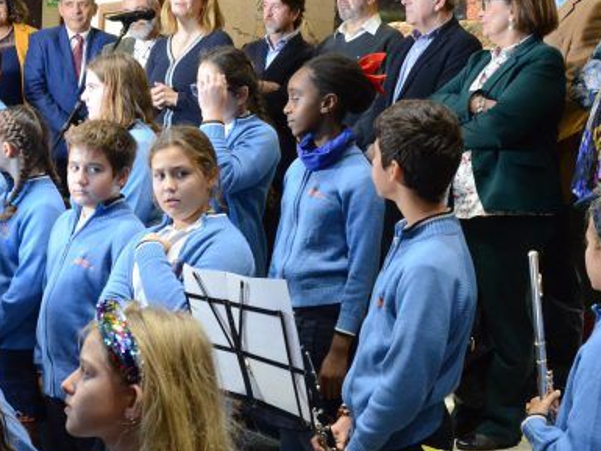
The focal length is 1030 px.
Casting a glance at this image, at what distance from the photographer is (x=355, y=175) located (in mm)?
3046

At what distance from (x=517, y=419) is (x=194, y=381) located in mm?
2063

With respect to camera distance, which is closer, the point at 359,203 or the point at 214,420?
the point at 214,420

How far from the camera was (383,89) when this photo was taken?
4016 mm

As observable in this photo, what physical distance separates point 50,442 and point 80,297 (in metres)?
0.54

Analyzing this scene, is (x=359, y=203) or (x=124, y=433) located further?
(x=359, y=203)

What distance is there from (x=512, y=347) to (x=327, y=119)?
100 cm

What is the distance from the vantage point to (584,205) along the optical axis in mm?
3370

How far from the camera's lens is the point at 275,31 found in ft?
14.4

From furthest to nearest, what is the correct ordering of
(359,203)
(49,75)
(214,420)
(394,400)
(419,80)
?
1. (49,75)
2. (419,80)
3. (359,203)
4. (394,400)
5. (214,420)

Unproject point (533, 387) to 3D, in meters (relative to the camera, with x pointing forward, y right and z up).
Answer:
(3.55, 0.81, -0.56)

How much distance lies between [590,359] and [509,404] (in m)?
1.61

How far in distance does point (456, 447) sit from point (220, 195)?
115 cm

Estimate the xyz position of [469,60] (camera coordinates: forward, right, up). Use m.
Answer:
(3.69, 0.60, 0.59)

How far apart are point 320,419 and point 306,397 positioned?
7 centimetres

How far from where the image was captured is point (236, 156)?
352 cm

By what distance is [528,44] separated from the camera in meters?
3.34

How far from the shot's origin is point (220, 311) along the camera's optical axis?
266 cm

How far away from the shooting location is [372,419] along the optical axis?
2216 millimetres

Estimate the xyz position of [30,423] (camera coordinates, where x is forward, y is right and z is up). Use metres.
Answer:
(3.57, -0.93, -0.68)

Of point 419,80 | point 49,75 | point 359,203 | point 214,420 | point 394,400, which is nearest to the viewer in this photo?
point 214,420

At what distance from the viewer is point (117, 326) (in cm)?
171
